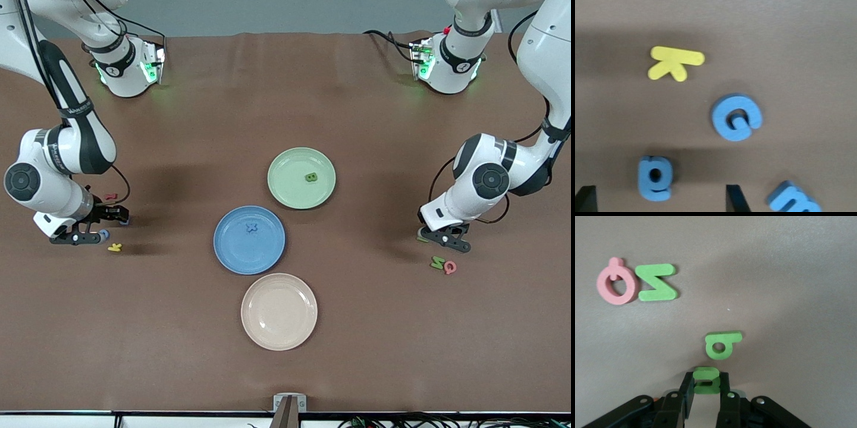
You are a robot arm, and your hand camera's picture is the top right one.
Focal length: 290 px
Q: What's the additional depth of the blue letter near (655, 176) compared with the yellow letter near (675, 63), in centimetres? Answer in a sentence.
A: Taking the yellow letter near (675, 63) as the reference, the blue letter near (655, 176) is farther away by 2.9 cm.
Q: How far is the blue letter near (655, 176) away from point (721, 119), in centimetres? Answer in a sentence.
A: The distance from the blue letter near (655, 176) to point (721, 119) is 6.5 cm.
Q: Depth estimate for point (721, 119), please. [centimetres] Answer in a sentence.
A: The estimated depth of point (721, 119) from the camera is 19.6 cm.
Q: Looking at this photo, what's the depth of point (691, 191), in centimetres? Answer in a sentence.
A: Point (691, 191) is at a depth of 21.8 cm.
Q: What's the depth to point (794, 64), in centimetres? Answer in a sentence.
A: Point (794, 64) is at a depth of 19.7 cm.
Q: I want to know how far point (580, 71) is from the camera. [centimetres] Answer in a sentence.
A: Looking through the camera, point (580, 71) is about 18.2 cm away.
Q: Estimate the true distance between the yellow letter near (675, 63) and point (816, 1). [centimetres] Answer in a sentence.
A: The distance from the yellow letter near (675, 63) to point (816, 1) is 9.7 cm.
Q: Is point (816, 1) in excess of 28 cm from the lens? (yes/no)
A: no
